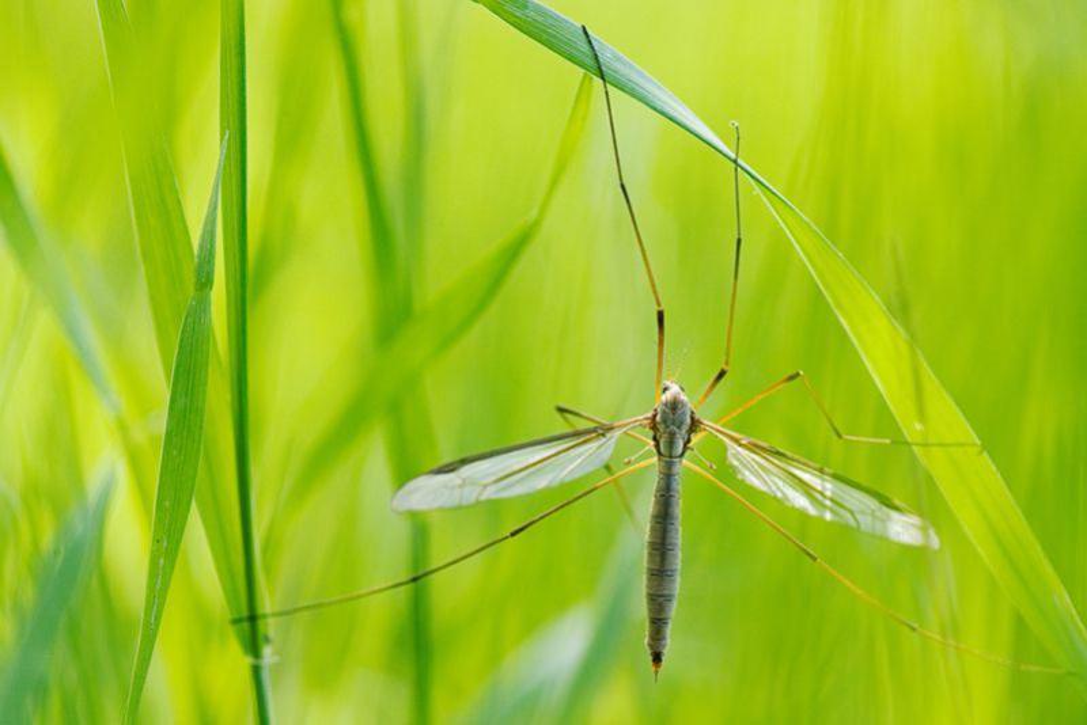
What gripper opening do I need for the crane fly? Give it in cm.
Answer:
5.6
